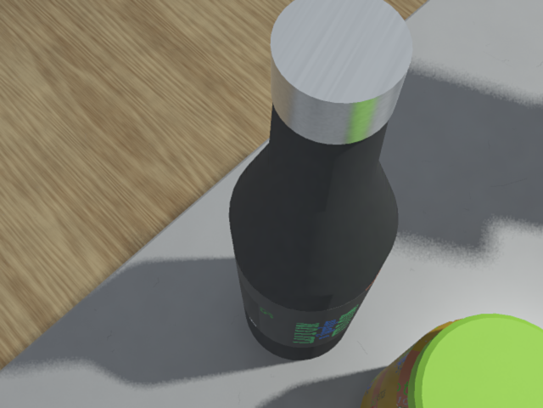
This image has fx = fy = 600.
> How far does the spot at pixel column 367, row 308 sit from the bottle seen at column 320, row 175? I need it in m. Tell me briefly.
About 0.20 m apart.
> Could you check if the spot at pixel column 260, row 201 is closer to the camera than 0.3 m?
yes
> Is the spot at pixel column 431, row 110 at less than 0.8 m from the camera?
yes
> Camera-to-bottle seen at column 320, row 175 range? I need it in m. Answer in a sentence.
Its depth is about 0.15 m.
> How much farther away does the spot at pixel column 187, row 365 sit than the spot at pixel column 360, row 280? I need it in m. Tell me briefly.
Looks like 0.13 m.
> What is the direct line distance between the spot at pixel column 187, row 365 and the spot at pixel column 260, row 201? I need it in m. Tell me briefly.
Around 0.17 m, point to point.
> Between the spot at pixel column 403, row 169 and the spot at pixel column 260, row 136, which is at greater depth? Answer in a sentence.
The spot at pixel column 260, row 136 is the farther one.
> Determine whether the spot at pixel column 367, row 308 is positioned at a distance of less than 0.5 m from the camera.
yes
